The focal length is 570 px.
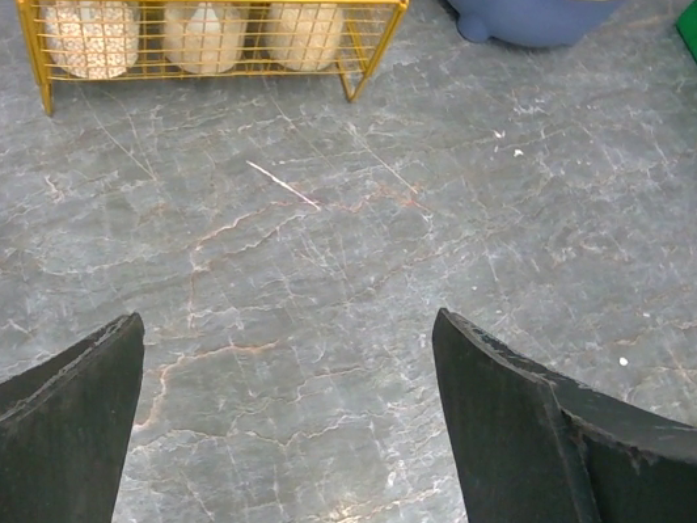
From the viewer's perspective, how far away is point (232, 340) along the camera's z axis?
1.264ft

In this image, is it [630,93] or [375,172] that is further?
[630,93]

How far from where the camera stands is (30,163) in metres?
0.391

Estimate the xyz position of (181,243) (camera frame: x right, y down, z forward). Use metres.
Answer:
(-0.122, -0.013, 0.403)

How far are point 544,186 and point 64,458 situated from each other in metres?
0.505

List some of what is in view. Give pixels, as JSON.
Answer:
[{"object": "yellow wire rack", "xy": [205, 71]}]

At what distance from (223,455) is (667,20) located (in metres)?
0.712

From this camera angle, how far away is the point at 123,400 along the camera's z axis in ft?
0.411

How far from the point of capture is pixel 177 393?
36.0 centimetres

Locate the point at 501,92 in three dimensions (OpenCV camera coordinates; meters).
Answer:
(0.148, -0.166, 0.566)

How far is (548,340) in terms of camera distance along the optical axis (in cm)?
46.5

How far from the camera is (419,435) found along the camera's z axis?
15.73 inches

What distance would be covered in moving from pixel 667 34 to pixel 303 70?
493mm

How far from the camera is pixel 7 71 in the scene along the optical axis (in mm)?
415

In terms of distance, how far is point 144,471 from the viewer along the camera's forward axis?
0.336 m

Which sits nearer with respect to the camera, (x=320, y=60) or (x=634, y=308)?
(x=320, y=60)

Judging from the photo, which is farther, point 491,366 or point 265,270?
point 265,270

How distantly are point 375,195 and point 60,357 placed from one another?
0.382 m
